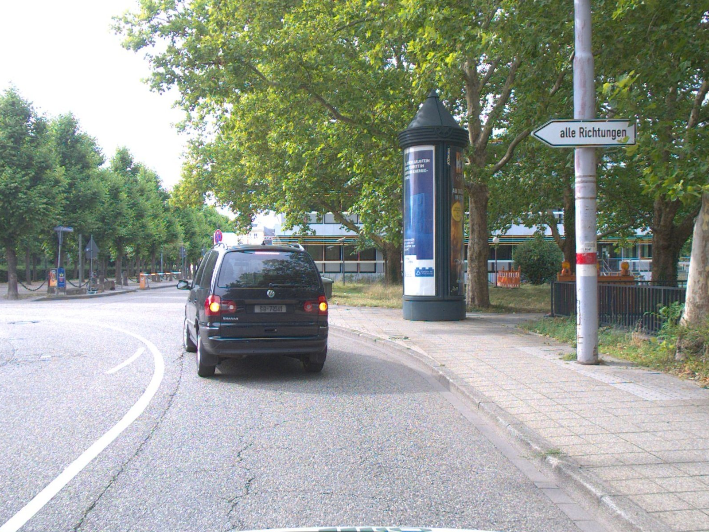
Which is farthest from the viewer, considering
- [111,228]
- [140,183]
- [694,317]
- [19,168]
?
[140,183]

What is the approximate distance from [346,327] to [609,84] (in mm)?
6938

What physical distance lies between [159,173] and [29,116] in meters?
34.8

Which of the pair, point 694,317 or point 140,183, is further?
point 140,183

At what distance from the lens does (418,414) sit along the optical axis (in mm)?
7353

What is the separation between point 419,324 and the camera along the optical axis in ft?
52.5

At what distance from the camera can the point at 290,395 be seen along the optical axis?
8.31 metres

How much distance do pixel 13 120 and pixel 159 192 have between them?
3532cm

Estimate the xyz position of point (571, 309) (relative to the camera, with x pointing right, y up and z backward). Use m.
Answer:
(4.99, -0.95, -16.54)

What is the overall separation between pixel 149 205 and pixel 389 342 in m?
47.6

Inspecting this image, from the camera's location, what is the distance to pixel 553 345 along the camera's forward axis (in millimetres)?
11759

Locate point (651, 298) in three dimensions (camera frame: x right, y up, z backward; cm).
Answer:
(551, -58, -1342)

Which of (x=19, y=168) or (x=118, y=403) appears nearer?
(x=118, y=403)

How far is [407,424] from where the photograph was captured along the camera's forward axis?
6.90 m

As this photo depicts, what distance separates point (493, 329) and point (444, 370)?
5.15m

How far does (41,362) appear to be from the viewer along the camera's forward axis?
1125cm

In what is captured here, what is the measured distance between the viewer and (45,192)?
3462 centimetres

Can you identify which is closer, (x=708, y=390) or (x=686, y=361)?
(x=708, y=390)

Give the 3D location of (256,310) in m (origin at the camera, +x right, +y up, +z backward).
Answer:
(-1.19, -0.51, -8.69)

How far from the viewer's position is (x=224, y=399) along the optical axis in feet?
26.4

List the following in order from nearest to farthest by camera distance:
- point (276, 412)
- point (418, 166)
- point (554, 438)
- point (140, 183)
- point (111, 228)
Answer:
point (554, 438)
point (276, 412)
point (418, 166)
point (111, 228)
point (140, 183)

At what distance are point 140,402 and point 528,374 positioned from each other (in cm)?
466

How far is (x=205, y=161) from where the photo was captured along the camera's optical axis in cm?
3704
